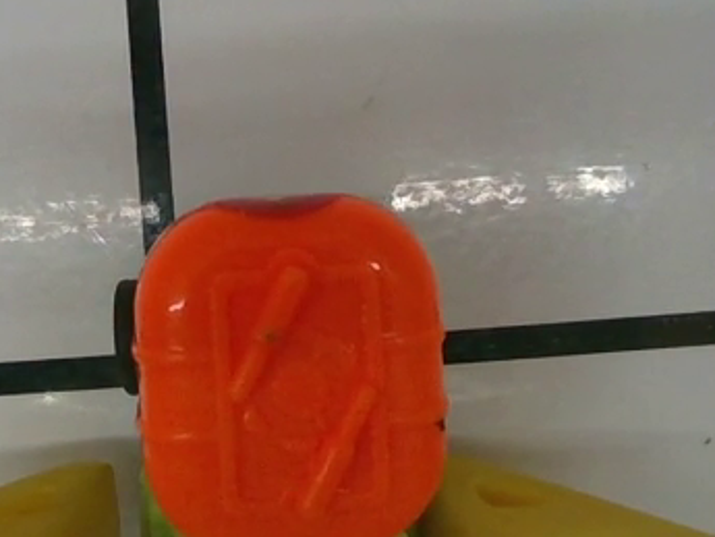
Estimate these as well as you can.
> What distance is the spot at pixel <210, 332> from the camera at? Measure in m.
around 0.066 metres
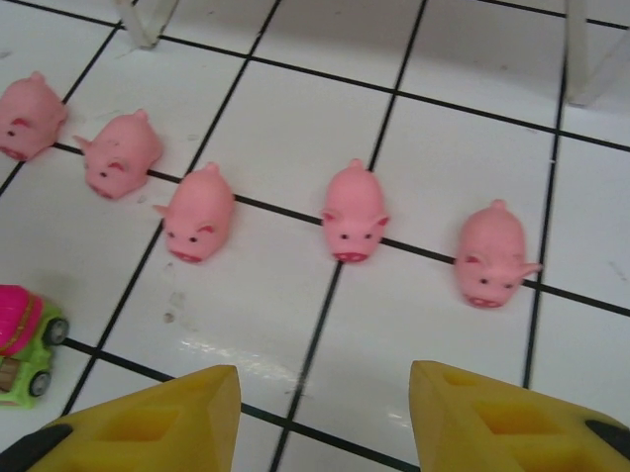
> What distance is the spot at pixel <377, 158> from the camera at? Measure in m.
around 0.229 metres
